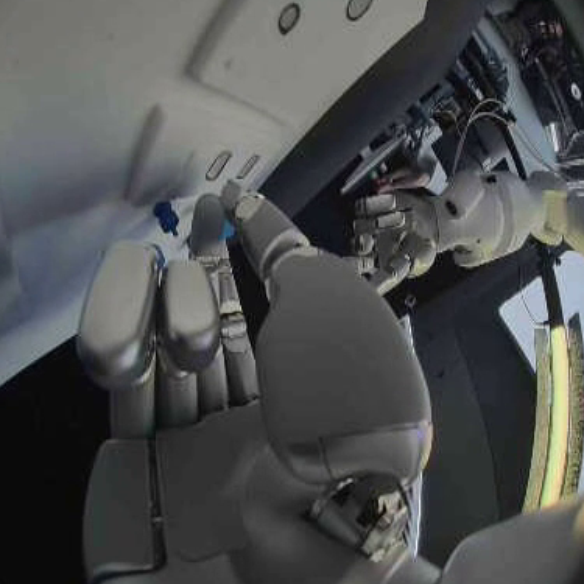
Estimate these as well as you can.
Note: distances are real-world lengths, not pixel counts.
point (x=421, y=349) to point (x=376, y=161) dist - 201.8 cm.
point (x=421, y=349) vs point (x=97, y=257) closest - Point (x=97, y=257).
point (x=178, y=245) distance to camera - 19.0 cm.
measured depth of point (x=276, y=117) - 12.8 cm.
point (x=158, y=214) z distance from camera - 12.1 cm.
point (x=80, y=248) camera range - 8.2 cm.
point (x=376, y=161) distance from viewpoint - 119.1 cm.
